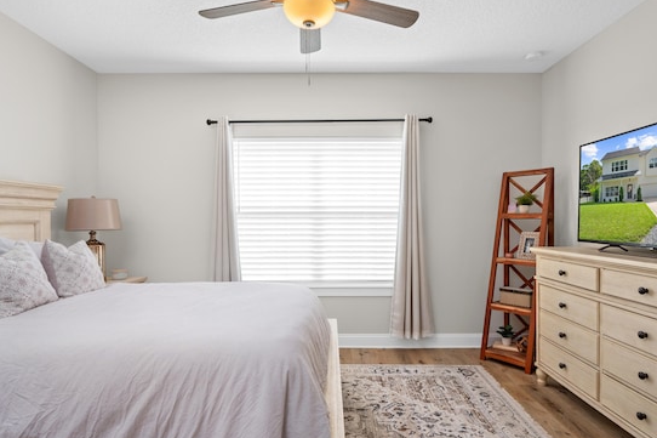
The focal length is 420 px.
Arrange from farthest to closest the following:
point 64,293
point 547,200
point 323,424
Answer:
point 547,200 → point 64,293 → point 323,424

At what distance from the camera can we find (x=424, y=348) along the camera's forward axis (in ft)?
13.2

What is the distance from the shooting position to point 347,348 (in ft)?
13.1

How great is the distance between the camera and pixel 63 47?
3.39 meters

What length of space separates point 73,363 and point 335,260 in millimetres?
2847

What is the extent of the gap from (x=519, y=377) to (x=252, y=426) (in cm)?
264

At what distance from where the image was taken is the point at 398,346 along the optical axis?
159 inches

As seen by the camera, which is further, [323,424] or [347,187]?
[347,187]

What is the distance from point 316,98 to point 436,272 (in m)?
2.03

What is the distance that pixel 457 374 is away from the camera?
332 centimetres

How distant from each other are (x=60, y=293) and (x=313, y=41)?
6.73 feet

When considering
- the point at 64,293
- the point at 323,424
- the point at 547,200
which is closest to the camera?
the point at 323,424

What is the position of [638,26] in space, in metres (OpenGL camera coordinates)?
(2.05, 1.28, -2.89)

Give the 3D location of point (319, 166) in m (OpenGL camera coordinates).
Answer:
(-0.09, 0.51, -4.09)

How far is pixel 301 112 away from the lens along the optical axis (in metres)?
4.04

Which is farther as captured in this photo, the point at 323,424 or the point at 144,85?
the point at 144,85

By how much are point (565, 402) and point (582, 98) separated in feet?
7.65

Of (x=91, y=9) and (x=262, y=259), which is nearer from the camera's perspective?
(x=91, y=9)

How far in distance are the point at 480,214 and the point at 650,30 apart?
1849 mm

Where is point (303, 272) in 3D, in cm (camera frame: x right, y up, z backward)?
(-25, -52, -408)

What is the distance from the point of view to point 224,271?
152 inches

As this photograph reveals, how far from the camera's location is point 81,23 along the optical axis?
2.96 metres

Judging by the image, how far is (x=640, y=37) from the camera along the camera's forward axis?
9.41 ft
